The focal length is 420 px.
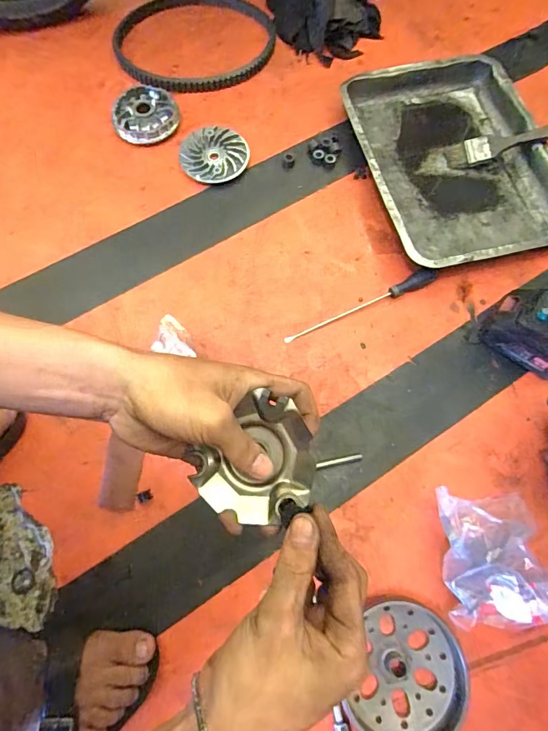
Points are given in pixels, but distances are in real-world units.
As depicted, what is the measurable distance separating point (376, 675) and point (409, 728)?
53 mm

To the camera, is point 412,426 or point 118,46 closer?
point 412,426

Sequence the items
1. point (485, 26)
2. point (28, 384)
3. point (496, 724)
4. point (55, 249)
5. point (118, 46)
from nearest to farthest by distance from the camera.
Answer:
point (28, 384) < point (496, 724) < point (55, 249) < point (118, 46) < point (485, 26)

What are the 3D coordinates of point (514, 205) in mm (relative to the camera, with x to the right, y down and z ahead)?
(395, -263, 676)

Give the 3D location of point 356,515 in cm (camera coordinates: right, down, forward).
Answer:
(10.2, 18.5, 52.9)

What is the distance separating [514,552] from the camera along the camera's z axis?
448mm

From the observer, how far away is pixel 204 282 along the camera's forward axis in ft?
2.017

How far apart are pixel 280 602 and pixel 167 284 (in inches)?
18.75

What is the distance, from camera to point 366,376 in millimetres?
580

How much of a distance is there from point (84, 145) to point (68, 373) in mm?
600

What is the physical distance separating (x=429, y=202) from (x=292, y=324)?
319 millimetres

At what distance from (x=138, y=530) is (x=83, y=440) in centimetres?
13.5

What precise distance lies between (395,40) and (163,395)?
91.3cm

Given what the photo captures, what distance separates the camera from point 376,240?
64.7 centimetres

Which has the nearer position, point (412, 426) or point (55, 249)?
point (412, 426)

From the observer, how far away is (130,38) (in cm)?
74.9

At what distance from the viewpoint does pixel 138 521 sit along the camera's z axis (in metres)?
0.516

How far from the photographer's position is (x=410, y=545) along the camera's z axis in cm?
52.1

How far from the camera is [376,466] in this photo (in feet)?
1.790

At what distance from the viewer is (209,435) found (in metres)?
0.253

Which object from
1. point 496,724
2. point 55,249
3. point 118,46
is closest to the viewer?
point 496,724

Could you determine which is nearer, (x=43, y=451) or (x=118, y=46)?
(x=43, y=451)

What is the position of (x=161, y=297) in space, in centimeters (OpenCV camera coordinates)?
(-16.4, -10.1, 60.1)
